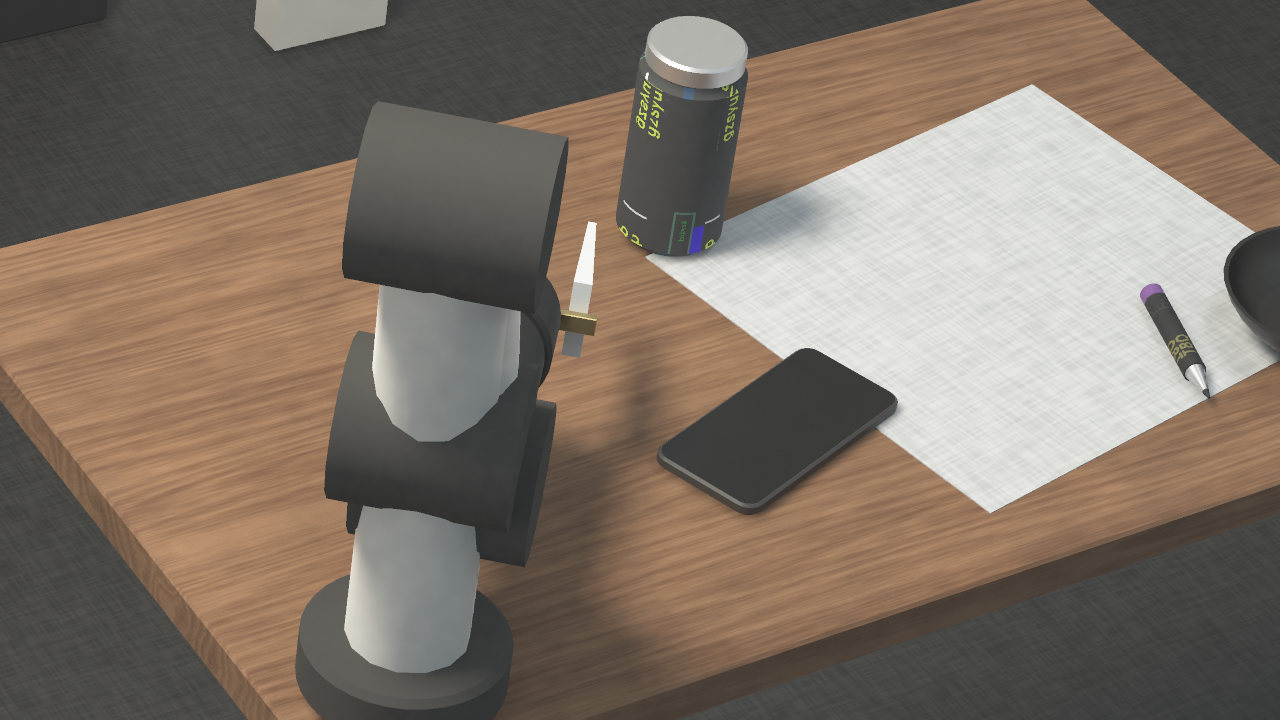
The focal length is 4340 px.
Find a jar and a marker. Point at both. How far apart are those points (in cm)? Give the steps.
Jar: pixel (682, 136), depth ≈ 265.2 cm
Marker: pixel (1175, 336), depth ≈ 269.2 cm
Gap across the image ≈ 32.9 cm
Depth gap = 269.2 - 265.2 = 4.0 cm
Total distance = √(gap across the image² + depth gap²) = √(32.9² + 4.0²) = 33.1 cm
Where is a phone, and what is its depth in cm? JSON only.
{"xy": [777, 431], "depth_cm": 257.3}
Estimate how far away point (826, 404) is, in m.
2.600
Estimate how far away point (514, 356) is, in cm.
222.1
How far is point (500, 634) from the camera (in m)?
2.357
